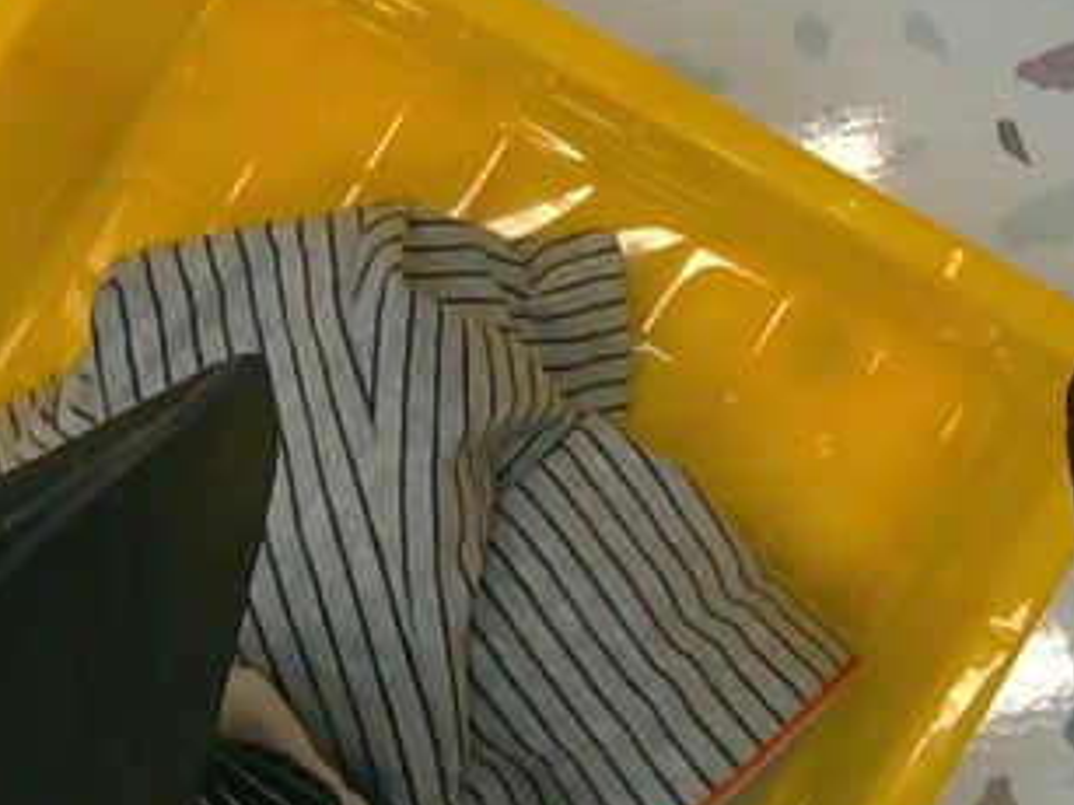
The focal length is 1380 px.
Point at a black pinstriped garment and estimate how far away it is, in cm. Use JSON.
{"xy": [519, 628], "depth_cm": 28.0}
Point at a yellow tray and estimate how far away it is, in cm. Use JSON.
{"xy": [215, 40], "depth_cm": 34.1}
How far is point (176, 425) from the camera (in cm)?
12.1
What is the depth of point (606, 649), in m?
0.283
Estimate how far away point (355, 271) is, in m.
0.283
